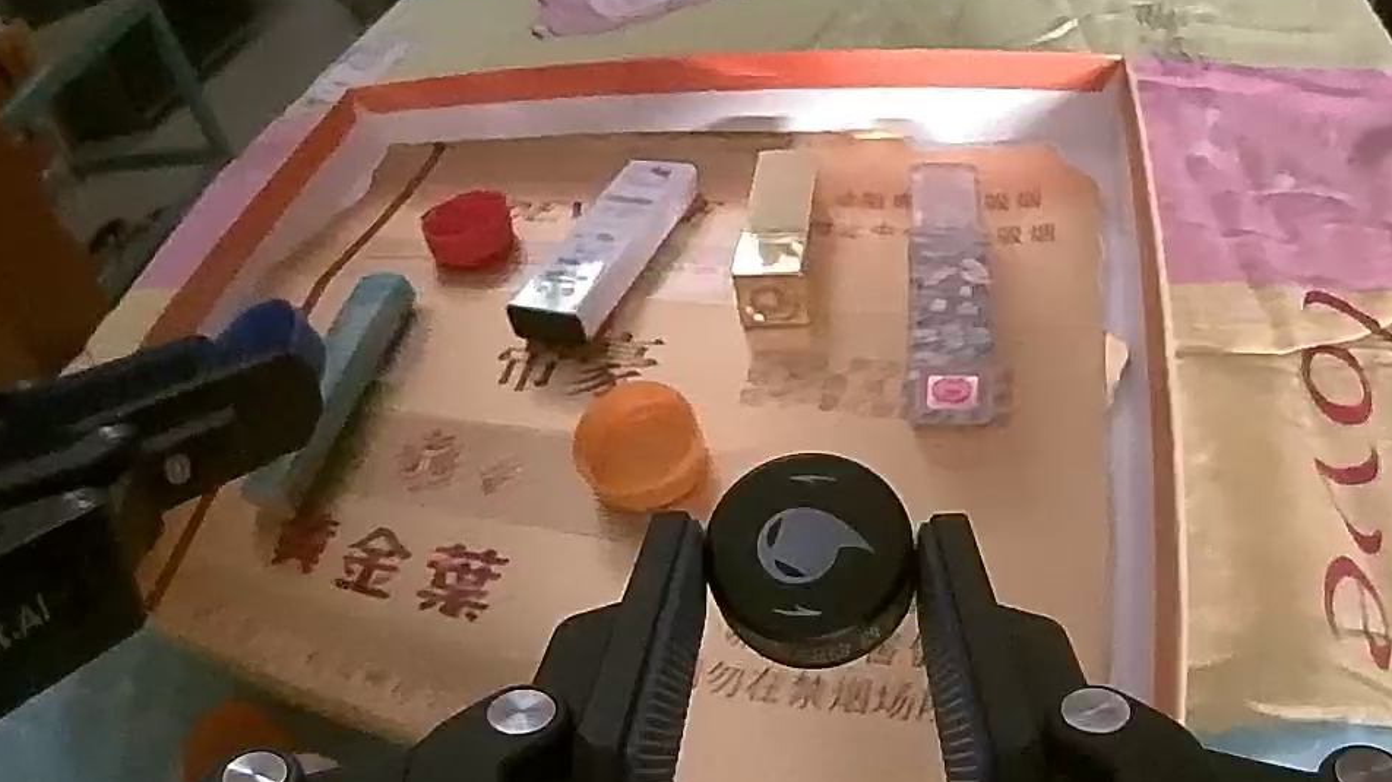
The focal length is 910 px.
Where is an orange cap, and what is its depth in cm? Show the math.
Pixel: (642, 455)
Endpoints: (591, 485), (692, 410)
Apparent span = √((692 - 591)² + (485 - 410)²) = 126 px
True span ≈ 3.0 cm
Depth = focal length × true span / apparent span = 910 × 3.0 / 126 = 21.7 cm
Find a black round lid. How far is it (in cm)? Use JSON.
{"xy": [813, 547], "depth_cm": 11.8}
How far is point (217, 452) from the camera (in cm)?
12.5
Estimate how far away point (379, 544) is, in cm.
20.7
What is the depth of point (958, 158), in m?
0.281
